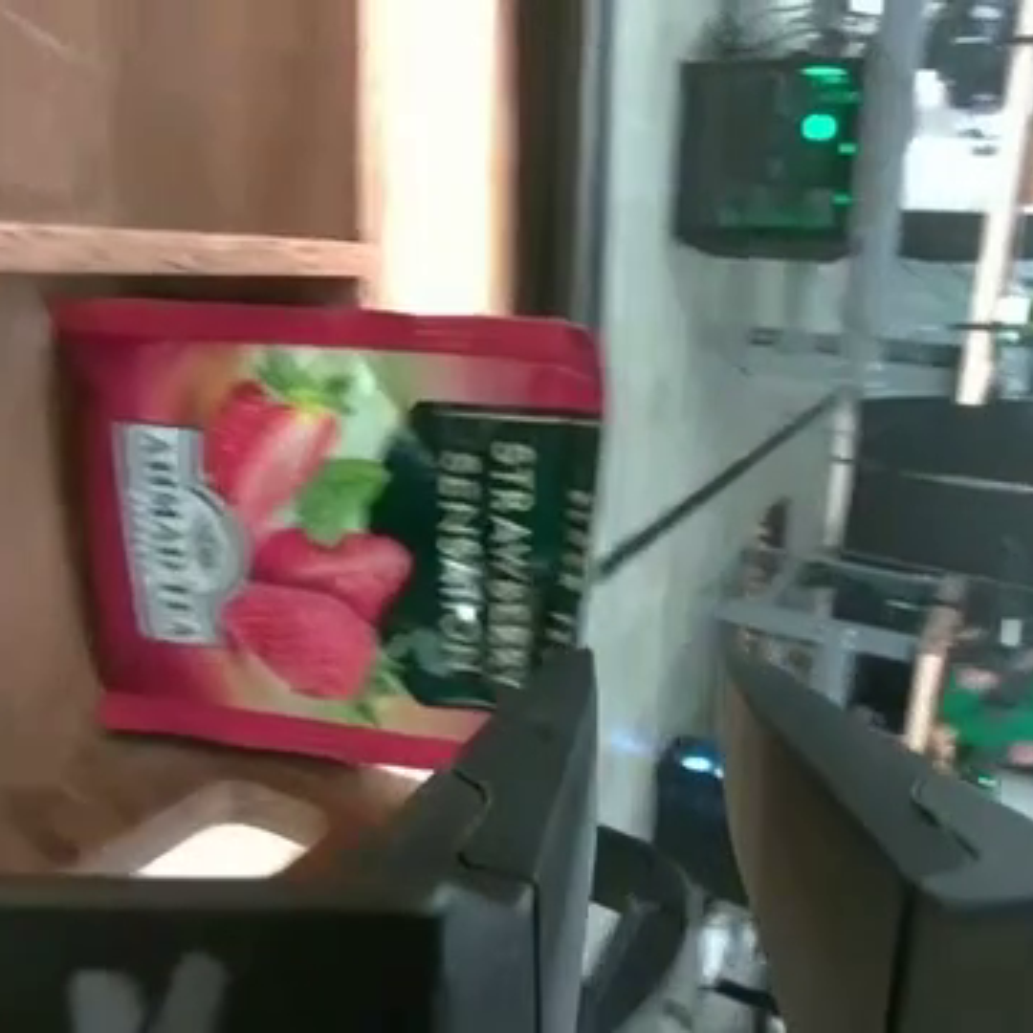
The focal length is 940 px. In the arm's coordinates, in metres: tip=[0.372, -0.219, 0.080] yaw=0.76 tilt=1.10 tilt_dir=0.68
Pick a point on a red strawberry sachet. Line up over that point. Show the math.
Red strawberry sachet: pixel (340, 457)
Where the gripper would land: (407, 608)
Error right in the picture: about 0.002 m
Error up in the picture: about 0.019 m
Picture right, in the arm's axes = (cos(yaw), sin(yaw)) = (cos(0.76), sin(0.76)) = (0.725, 0.689)
Picture up, in the arm's axes = (-sin(yaw), cos(yaw)) = (-0.689, 0.725)
Move = error right * picture right + error up * picture up = 0.002 * (0.725, 0.689) + 0.019 * (-0.689, 0.725) = (-0.012, 0.015) m
New position = tip + move = (0.372, -0.219) + (-0.012, 0.015) = (0.360, -0.204) m
Distance to move = sqrt((-0.012)^2 + 0.015^2) = 0.019 m
Already lined up (within 0.02 m)? 0.019 < 0.02, so yes
